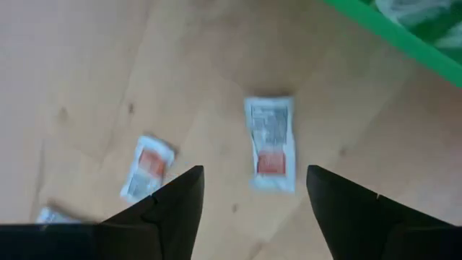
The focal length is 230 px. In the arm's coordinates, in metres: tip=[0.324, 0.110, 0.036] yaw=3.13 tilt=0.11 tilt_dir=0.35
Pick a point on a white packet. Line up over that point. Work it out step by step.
White packet: at (268, 111)
Going straight down, the gripper lands at: (255, 139)
Error right in the picture ≈ 0.008 m
Error up in the picture ≈ 0.019 m
Picture right, in the arm's axes = (cos(yaw), sin(yaw)) = (cos(3.13), sin(3.13)) = (-1.000, 0.012)
Picture up, in the arm's axes = (-sin(yaw), cos(yaw)) = (-0.012, -1.000)
Move = error right × picture right + error up × picture up = 0.008 × (-1.000, 0.012) + 0.019 × (-0.012, -1.000) = (-0.008, -0.019) m
Target = tip + move = (0.324, 0.110) + (-0.008, -0.019) = (0.316, 0.091) m
Length of the move = √((-0.008)² + (-0.019)²) = 0.021 m
Lined up already (within 0.02 m)? 0.021 ≥ 0.02, so no
